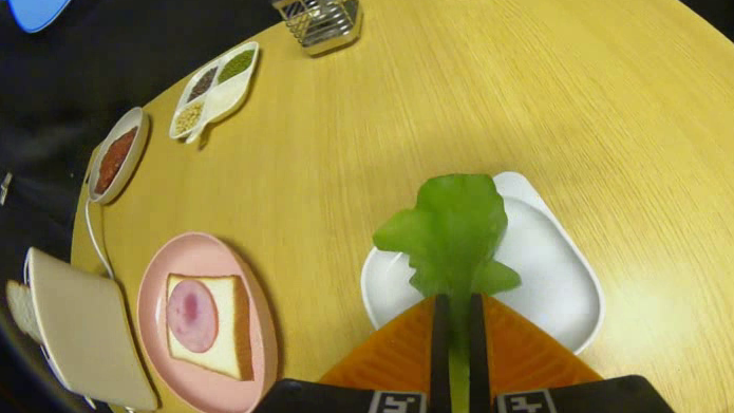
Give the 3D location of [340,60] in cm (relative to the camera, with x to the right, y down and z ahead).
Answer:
(-4.1, -19.8, 38.8)

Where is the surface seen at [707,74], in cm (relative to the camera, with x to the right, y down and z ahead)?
(31.0, -13.8, 18.2)

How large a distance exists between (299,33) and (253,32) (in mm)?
254

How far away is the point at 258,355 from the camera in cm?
25.3

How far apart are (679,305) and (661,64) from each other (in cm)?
25.4

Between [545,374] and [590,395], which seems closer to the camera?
[590,395]

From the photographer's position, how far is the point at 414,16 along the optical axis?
1.229 feet

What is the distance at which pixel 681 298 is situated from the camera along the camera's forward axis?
148 mm

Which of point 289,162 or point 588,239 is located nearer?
point 588,239

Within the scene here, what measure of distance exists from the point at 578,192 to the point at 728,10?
0.699m

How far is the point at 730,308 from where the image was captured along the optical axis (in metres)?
0.124

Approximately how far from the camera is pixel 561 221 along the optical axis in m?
0.210

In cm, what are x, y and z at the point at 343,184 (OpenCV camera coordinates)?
(-2.1, -2.2, 30.4)

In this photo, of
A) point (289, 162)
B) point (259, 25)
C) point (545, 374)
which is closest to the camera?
point (545, 374)

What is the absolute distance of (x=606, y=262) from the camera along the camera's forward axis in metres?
0.184

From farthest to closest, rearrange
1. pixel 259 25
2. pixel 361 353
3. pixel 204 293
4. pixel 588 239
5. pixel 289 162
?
pixel 259 25 → pixel 289 162 → pixel 204 293 → pixel 588 239 → pixel 361 353

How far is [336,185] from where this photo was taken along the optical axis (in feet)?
1.009

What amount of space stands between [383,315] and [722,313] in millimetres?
235

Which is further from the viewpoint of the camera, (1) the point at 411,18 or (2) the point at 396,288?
(1) the point at 411,18

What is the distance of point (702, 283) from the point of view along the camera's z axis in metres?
0.143

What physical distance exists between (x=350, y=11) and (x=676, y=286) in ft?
1.528

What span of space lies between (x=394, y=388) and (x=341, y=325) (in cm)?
17.4

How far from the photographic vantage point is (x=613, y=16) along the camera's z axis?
0.252m
